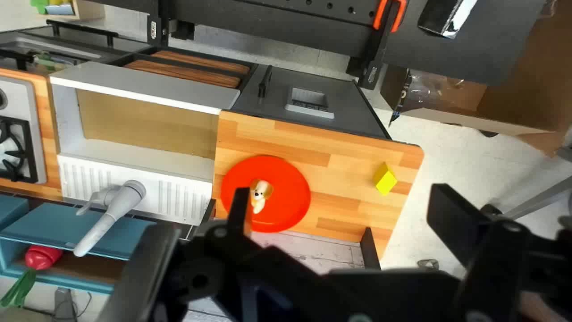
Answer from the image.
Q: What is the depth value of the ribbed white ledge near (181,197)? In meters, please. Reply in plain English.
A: It's about 0.681 metres away.
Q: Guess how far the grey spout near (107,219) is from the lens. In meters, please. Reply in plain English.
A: 0.486 metres.
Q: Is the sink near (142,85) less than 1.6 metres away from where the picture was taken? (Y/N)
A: Y.
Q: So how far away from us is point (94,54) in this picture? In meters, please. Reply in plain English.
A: Approximately 0.782 metres.
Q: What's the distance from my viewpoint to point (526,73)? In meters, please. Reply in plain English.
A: About 1.119 metres.
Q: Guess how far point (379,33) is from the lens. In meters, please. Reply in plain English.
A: Roughly 0.561 metres from the viewpoint.
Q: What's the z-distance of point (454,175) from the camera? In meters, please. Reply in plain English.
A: Approximately 1.405 metres.
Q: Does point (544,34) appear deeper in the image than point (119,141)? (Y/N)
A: Y.
